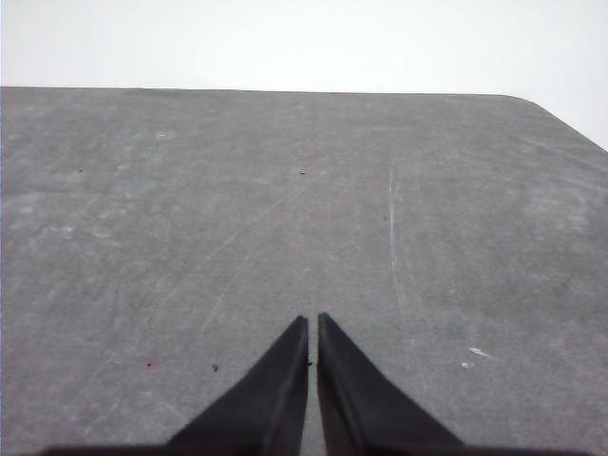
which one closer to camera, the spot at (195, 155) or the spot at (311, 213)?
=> the spot at (311, 213)
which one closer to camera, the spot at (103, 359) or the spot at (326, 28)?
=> the spot at (103, 359)
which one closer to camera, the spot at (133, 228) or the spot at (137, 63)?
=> the spot at (133, 228)
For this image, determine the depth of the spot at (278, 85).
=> about 27.0 inches
